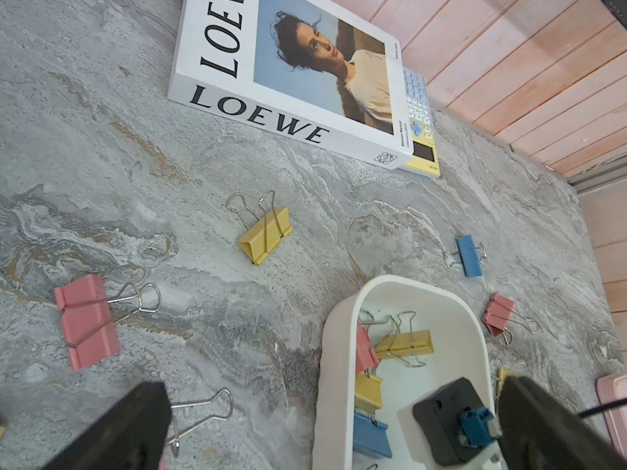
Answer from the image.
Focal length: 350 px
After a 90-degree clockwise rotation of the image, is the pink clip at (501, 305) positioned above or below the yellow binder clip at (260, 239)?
Below.

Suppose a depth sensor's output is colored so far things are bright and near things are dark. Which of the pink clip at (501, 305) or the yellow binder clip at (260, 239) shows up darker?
The yellow binder clip.

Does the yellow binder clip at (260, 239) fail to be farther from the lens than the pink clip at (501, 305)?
Yes.

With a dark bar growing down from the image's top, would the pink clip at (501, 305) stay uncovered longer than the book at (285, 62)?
Yes.

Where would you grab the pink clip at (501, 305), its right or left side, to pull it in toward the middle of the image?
Left.

